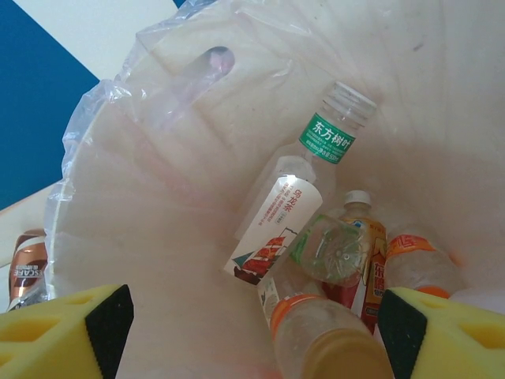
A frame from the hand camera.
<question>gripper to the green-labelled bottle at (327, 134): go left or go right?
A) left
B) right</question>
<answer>B) right</answer>
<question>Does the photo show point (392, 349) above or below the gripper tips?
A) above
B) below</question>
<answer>B) below</answer>
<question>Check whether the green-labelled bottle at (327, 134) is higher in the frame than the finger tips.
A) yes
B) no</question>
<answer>A) yes</answer>
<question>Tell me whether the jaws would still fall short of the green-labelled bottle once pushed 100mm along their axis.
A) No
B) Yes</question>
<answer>B) Yes</answer>
